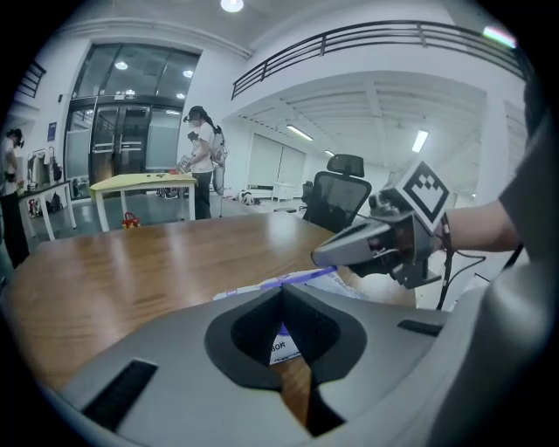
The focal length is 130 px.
The distance from the camera to the spot at pixel (162,175) comes out to one hundred twenty-three centimetres.
The depth at the spot at pixel (316,126) is three hundred thirty centimetres.
Comparing the spot at pixel (213,196) and the spot at pixel (351,237), the smaller distance from the camera belongs to the spot at pixel (351,237).
Along the camera's viewing axis, the spot at pixel (251,237) is thirty-seven centimetres out.
Between the spot at pixel (171,242) and the spot at pixel (244,286), the greater distance from the camera belongs to the spot at pixel (171,242).
The spot at pixel (251,237) and the spot at pixel (351,237) sit about twenty-eight centimetres from each other.
The distance from the spot at pixel (316,126) to the spot at pixel (162,175) is three hundred ninety-four centimetres.
